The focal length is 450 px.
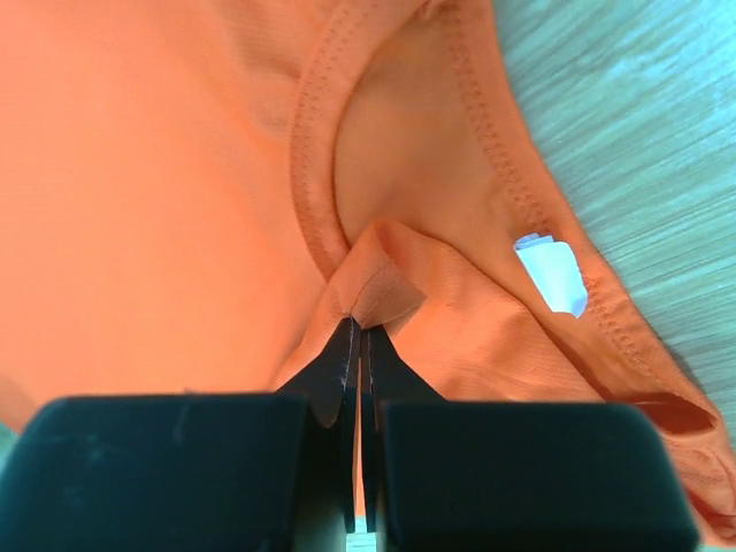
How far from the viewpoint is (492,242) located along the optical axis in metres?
0.147

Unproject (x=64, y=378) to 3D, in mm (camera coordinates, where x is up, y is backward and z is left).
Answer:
(-82, -353, 242)

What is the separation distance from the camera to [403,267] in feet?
0.522

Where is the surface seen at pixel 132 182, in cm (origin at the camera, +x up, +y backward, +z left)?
(4.1, -19.6, 10.4)

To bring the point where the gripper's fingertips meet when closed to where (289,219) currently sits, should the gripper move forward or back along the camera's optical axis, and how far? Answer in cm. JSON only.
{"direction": "forward", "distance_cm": 2.5}

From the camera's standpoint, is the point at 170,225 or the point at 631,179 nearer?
the point at 631,179

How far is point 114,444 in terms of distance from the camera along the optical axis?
0.107 ft

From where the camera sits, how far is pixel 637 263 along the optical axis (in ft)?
0.439

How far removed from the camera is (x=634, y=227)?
128mm

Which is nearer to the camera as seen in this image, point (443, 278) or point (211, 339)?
point (443, 278)

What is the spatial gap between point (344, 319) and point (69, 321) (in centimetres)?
24.5

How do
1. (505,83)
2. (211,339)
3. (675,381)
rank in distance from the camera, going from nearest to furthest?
1. (505,83)
2. (675,381)
3. (211,339)

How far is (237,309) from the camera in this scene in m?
0.219

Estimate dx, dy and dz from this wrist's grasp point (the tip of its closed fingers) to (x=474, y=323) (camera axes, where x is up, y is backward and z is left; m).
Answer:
(0.000, -0.015, -0.041)

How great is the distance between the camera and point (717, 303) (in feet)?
0.431

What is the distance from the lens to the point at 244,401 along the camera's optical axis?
0.035 meters

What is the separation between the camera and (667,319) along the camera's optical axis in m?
0.140

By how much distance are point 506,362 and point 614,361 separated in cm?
3.6

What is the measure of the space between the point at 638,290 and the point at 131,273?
0.231m

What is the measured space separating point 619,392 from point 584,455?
15.0 centimetres

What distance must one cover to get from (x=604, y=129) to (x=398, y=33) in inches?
2.38

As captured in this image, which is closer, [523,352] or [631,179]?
[631,179]

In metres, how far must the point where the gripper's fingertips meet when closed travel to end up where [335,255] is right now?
0.036

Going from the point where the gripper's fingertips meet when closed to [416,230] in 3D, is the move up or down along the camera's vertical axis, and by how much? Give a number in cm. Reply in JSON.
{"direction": "up", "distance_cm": 3.4}

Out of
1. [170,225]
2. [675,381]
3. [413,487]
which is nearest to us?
[413,487]

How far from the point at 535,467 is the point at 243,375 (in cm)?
23.9

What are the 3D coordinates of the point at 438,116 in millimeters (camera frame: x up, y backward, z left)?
(46, -131, -20)
